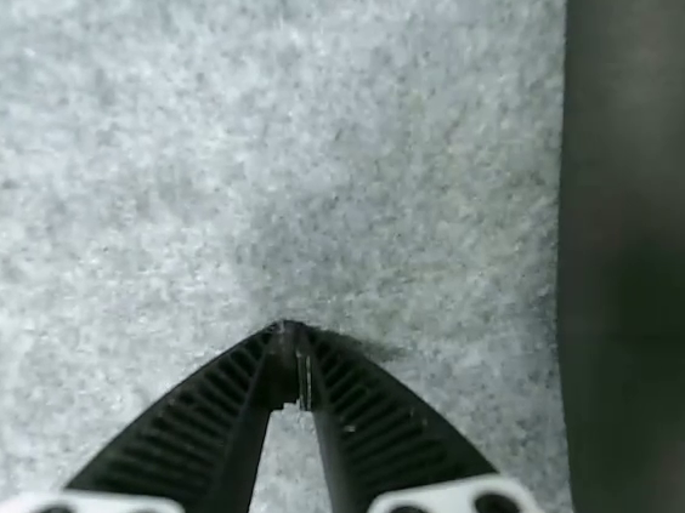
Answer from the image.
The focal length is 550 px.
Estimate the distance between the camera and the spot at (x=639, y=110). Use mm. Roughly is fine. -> 106 mm
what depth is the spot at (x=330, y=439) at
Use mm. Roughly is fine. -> 93 mm
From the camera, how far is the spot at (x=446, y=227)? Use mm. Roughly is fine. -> 114 mm
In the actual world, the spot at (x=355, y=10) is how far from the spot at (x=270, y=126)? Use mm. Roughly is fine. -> 26 mm
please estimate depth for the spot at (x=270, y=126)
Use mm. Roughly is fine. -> 106 mm
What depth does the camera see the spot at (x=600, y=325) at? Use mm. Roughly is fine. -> 119 mm
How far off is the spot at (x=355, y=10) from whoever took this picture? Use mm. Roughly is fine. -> 101 mm
